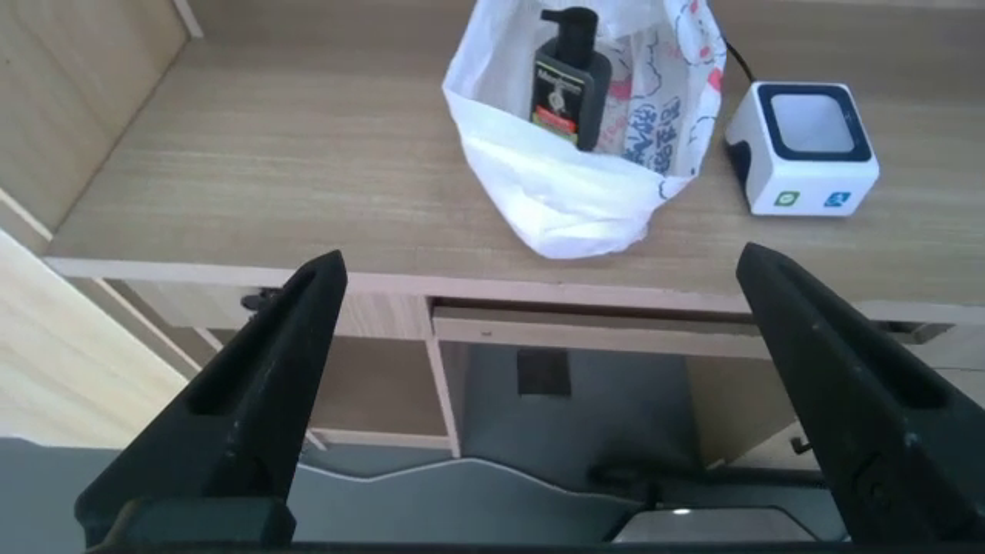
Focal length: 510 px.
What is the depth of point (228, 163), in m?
0.481
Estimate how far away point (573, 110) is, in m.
0.438
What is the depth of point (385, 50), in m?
0.592
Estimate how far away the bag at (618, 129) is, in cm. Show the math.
True size ~ 20.9 cm
Edges: (459, 129), (713, 129)
Size in pixels = 713 - 459 = 254 px
Distance from the camera = focal length * true size / size in pixels = 510 * 20.9 / 254 = 42.0 cm
